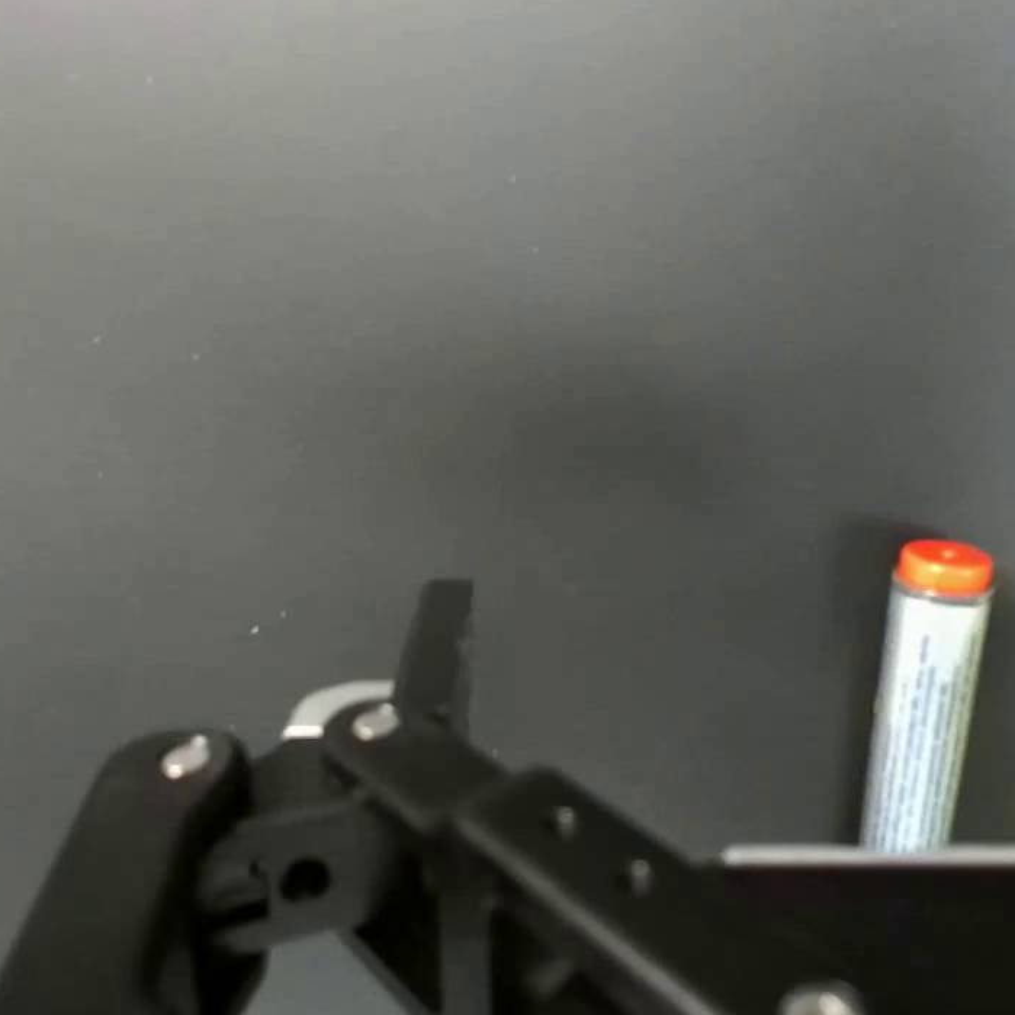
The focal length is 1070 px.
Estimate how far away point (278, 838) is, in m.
0.111
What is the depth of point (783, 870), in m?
0.095
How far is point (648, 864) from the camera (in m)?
0.087
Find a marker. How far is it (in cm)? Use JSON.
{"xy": [932, 628], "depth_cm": 21.2}
